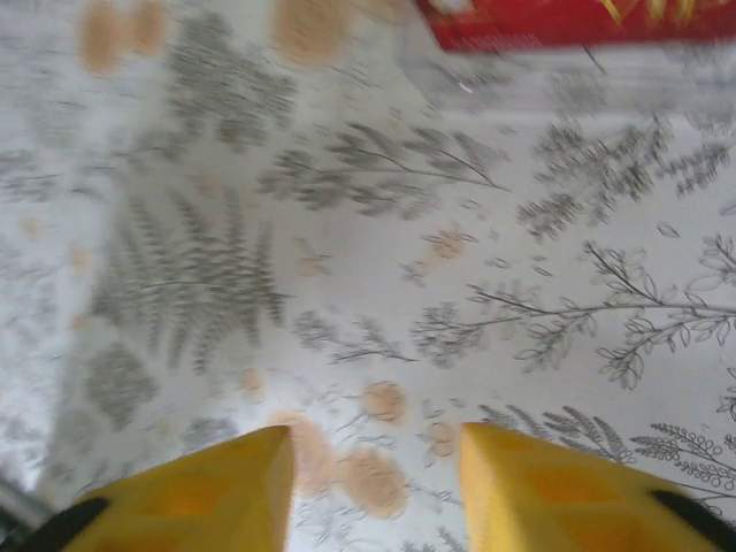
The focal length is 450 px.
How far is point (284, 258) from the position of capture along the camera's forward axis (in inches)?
7.98

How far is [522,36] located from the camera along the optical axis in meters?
0.135

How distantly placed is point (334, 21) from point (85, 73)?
17.4 centimetres

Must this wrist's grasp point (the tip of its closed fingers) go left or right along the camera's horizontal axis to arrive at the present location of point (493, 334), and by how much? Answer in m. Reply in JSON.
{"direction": "right", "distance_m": 0.043}

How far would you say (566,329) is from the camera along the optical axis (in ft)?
0.488

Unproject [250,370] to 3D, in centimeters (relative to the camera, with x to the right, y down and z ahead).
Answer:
(-6.0, 4.7, 22.0)

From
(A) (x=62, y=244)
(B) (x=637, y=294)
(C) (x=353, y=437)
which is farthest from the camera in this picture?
(A) (x=62, y=244)

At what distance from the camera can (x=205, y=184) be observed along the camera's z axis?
0.222 metres

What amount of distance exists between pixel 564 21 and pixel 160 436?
0.913ft

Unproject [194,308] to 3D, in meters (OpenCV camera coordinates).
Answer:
(-0.093, 0.017, 0.235)

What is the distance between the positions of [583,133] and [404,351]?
0.100 meters

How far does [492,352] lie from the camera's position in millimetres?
161

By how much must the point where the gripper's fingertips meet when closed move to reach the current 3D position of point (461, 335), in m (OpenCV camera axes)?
(0.032, -0.014, 0.073)

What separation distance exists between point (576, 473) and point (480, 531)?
0.022 m

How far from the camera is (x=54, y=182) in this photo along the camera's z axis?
11.34 inches

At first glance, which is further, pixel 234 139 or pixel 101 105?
pixel 101 105

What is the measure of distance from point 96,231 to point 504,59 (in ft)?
0.817

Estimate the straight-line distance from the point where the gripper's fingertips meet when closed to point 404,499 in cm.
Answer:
10.9

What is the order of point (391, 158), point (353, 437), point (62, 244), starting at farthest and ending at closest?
point (62, 244), point (353, 437), point (391, 158)

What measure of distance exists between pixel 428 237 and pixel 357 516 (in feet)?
0.419

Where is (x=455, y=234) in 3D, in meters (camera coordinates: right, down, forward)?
(0.031, -0.015, 0.164)

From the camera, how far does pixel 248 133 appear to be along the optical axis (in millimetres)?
206

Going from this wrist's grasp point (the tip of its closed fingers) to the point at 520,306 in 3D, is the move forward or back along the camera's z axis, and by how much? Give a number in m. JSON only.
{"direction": "forward", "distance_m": 0.062}

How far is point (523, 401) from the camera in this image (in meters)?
0.158

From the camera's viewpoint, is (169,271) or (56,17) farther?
(56,17)

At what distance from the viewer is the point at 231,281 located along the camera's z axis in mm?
220

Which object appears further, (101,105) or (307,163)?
(101,105)
